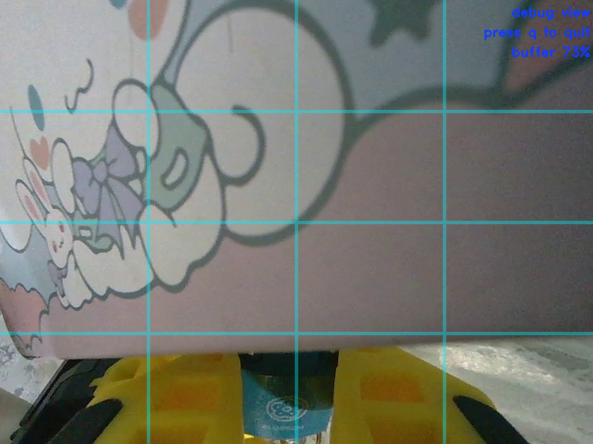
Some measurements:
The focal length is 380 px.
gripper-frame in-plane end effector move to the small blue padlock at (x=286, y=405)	Right by 0.0cm; down by 0.4cm.
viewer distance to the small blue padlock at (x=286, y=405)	8.5cm.
